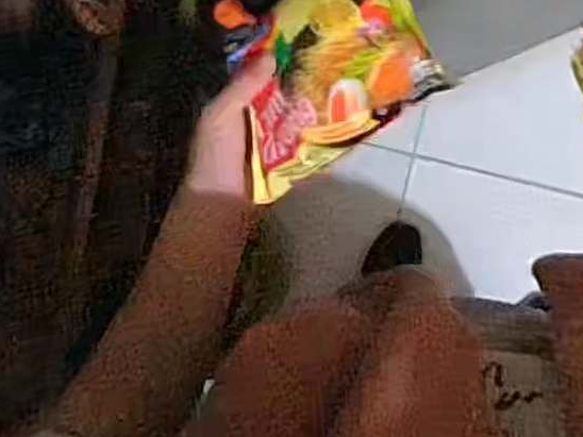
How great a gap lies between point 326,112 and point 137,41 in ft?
2.507

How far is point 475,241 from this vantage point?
1.527m

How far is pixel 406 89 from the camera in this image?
0.414 metres

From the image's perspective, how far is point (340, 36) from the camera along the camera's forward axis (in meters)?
0.420

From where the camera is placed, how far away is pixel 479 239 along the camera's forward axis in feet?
5.005

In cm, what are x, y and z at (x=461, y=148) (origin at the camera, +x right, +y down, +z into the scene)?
(33.3, -14.0, 147.8)

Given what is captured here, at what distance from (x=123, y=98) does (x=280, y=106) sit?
28.78 inches

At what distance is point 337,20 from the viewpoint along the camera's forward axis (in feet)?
1.375

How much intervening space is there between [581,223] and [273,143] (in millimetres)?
1133

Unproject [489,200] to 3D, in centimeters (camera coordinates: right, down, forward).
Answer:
(39.0, -3.8, 149.2)

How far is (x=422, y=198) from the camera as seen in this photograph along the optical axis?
1.490 meters

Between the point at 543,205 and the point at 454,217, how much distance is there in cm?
17.0

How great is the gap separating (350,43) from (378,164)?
3.496 feet

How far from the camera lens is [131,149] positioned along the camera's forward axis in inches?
44.90

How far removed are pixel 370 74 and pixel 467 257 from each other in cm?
117.7

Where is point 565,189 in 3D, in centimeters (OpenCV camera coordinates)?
(51.9, -5.7, 143.4)

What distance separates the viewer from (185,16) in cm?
116.0

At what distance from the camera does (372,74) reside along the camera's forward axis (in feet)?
1.365
